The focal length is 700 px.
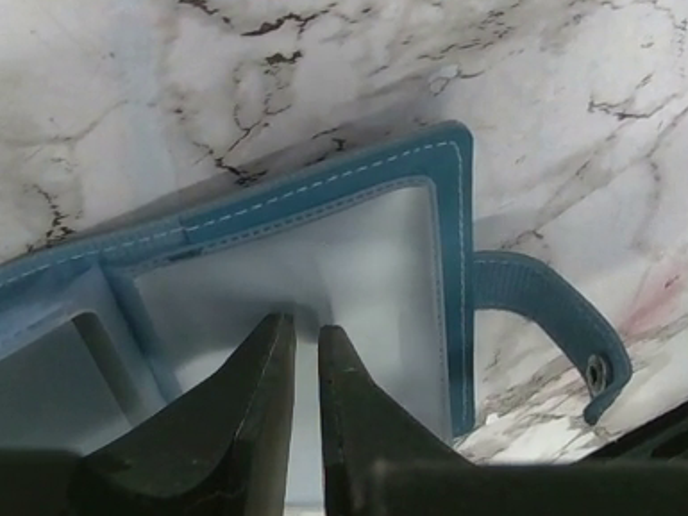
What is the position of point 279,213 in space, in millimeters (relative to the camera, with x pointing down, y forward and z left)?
(-8, 131, 12)

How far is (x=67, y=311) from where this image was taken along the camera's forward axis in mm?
118

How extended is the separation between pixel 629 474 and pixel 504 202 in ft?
0.496

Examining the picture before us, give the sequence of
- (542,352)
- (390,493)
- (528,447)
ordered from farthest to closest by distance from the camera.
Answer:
(528,447), (542,352), (390,493)

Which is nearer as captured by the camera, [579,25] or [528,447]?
[579,25]

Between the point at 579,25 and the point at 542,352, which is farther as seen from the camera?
the point at 542,352

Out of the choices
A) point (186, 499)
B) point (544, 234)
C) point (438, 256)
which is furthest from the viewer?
point (544, 234)

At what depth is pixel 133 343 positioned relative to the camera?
0.135 metres

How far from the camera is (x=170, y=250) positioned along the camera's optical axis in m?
0.127

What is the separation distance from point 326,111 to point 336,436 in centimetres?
7.1

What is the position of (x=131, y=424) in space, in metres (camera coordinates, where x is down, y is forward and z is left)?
(0.035, 0.146, 0.045)

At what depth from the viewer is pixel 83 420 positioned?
0.136m

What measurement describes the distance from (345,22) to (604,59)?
0.074 meters

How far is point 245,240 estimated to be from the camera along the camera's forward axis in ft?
0.434

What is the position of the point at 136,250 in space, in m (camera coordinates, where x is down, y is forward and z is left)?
(-0.001, 0.125, 0.037)

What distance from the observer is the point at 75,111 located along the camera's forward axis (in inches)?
4.39

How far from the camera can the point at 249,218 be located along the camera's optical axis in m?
0.130

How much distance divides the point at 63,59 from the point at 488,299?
0.119 metres

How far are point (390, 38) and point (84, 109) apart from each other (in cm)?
5.8

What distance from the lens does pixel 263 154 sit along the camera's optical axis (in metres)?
0.135

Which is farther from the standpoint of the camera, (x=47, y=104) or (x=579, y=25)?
(x=579, y=25)

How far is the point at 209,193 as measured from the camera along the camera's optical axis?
5.29 inches

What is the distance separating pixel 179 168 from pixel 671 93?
135 millimetres
